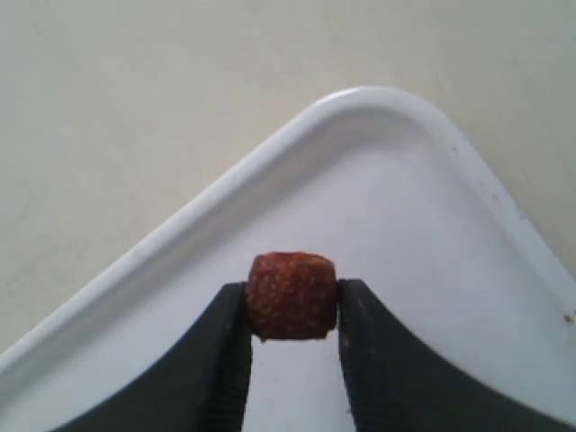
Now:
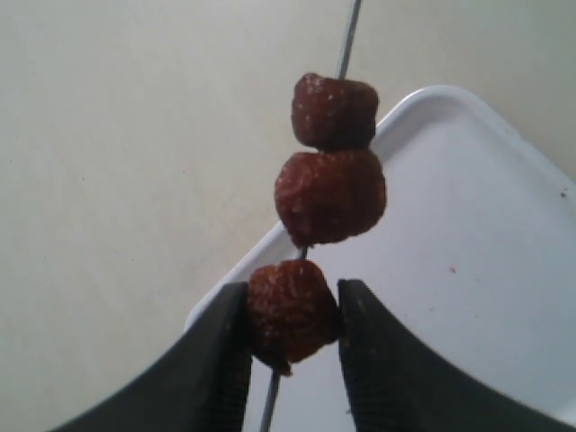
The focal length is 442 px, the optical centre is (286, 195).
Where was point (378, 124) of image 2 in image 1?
[270, 136]
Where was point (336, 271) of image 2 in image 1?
hidden
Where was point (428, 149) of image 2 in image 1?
[353, 193]
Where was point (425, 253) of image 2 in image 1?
[328, 357]
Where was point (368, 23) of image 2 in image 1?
out of view
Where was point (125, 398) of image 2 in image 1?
on the gripper
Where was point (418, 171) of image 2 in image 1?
[332, 227]
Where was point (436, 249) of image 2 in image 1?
hidden
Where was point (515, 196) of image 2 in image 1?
[483, 297]
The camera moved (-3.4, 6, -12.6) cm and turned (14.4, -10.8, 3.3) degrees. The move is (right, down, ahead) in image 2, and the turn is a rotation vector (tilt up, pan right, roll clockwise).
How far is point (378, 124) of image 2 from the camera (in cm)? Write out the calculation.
In image 1: (270, 136)
Lens distortion: small
With the camera's turn undone = (270, 136) rotated by (-14.4, 10.8, -3.3) degrees = (354, 247)
Parallax in y = 247 - 124 = 123 px
Pixels from centre = 247 - 195 = 52 px
Depth = (focal length × move down - pixels from centre × move ahead) / parallax = (442 × 6 - 52 × (-12.6)) / 123 = (2652 - (-655.2)) / 123 = 3307.2 / 123 = 26.9 cm
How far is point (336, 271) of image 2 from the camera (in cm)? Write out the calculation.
In image 1: hidden, so can't triangulate
Depth by eye ≈ 28.5 cm
